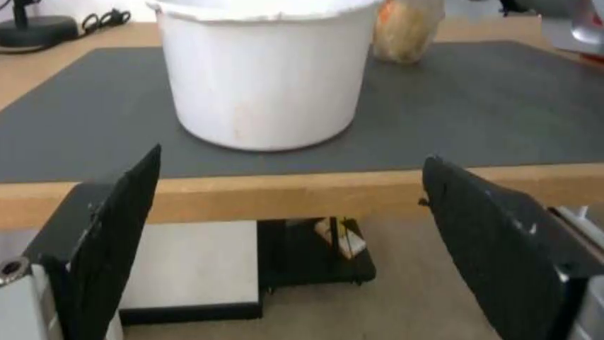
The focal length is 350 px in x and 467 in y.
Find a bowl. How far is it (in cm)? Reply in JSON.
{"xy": [264, 61], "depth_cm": 27.1}
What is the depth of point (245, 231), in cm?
110.8
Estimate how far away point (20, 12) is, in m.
0.68
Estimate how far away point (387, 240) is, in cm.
152.7
